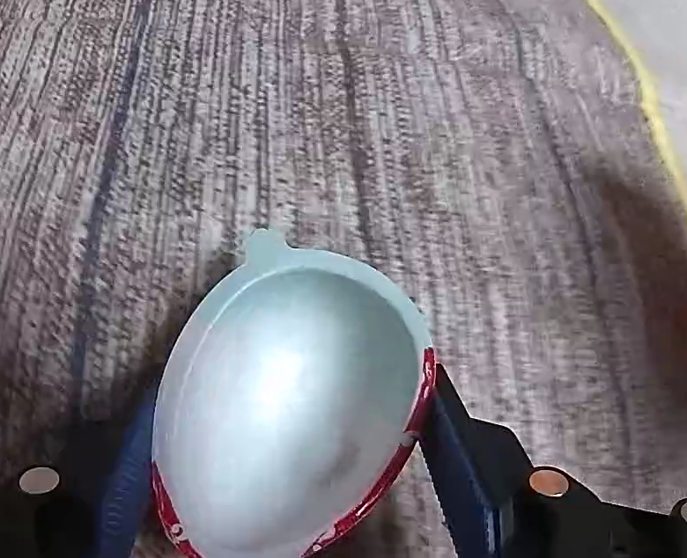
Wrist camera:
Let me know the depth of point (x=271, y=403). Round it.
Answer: 11 centimeters.
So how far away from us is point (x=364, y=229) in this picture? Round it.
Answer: 16 centimeters.
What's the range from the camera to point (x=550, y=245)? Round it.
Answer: Somewhere near 18 centimeters.
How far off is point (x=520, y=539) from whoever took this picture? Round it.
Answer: That's 7 centimeters.
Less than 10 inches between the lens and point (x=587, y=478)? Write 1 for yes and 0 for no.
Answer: 1
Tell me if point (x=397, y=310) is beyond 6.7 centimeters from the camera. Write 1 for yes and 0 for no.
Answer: 1
